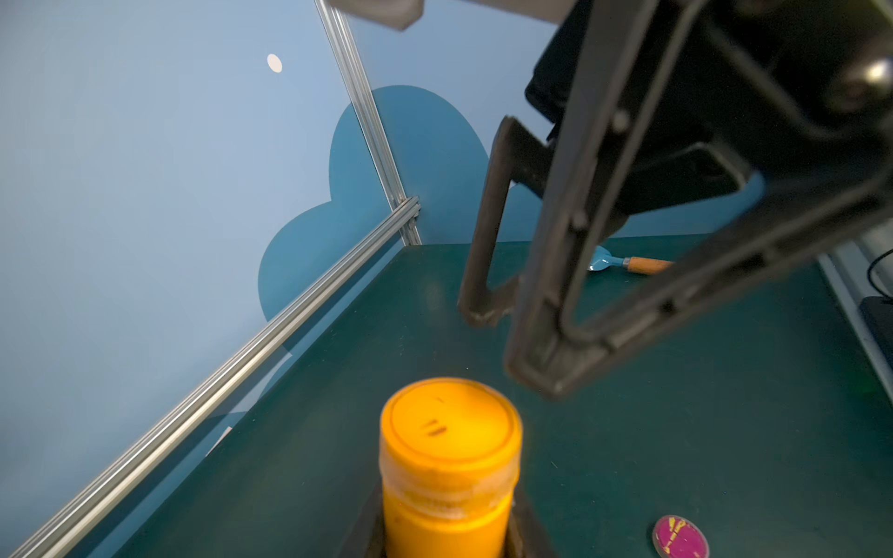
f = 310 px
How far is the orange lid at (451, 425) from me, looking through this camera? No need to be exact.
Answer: Around 0.07m.
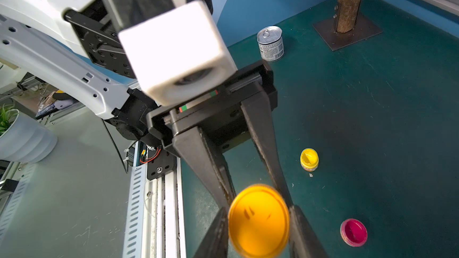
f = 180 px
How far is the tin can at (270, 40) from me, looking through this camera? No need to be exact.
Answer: Around 0.51m.
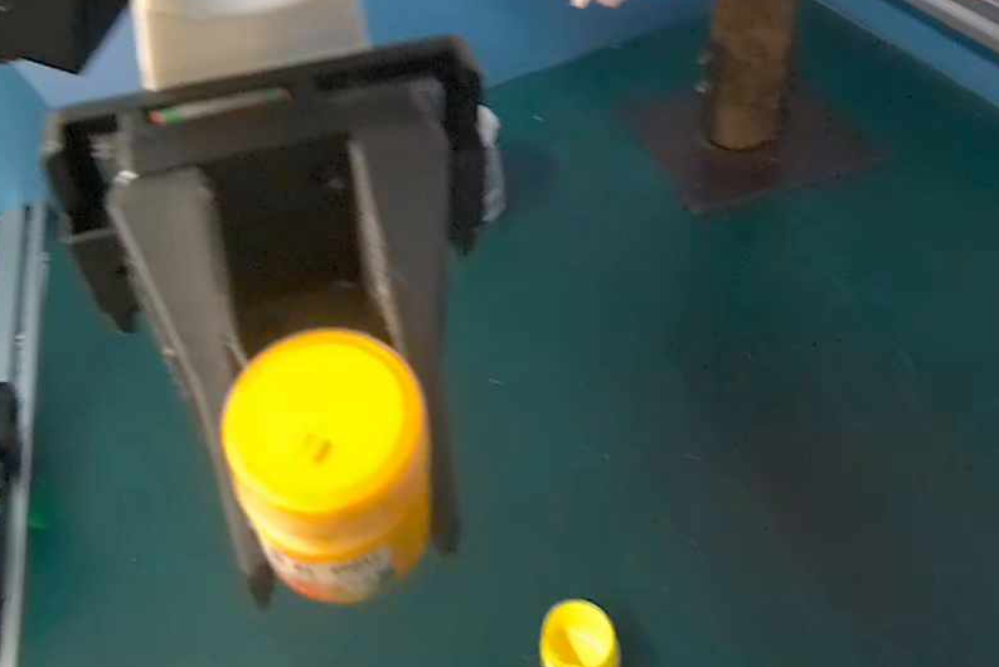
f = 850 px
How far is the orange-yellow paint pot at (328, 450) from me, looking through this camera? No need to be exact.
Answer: Around 0.13m.
